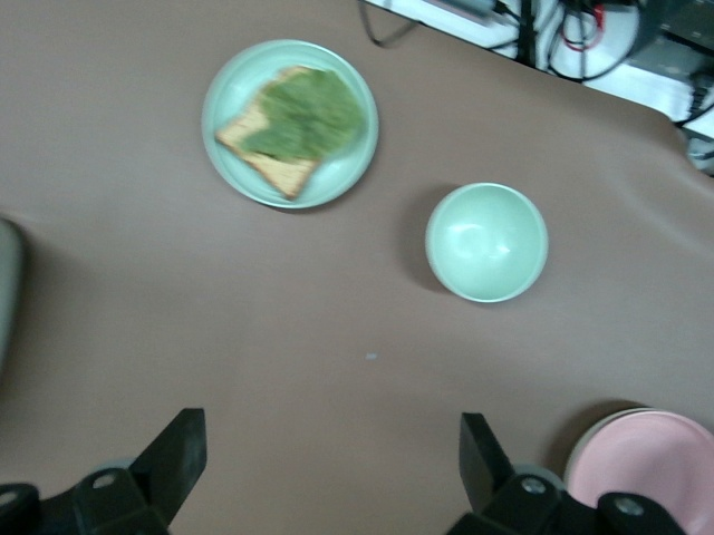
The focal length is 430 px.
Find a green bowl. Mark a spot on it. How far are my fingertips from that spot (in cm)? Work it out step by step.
Where the fingertips would meet: pixel (333, 435), depth ≈ 16.4 cm
Green bowl: pixel (488, 241), depth ≈ 52.7 cm
Forward = object depth - fingertip depth = 52.7 - 16.4 = 36.3 cm
Right of the fingertips ≈ 16.6 cm
Down from the fingertips ≈ -10.0 cm
Total distance = sqrt(forward^2 + right^2 + down^2) = sqrt(36.3^2 + 16.6^2 + (-10.0)^2) = 41.1 cm
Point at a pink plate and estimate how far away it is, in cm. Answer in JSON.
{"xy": [647, 461], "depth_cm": 53.3}
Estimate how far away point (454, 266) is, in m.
0.525
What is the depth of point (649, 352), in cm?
54.9
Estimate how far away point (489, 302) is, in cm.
54.2
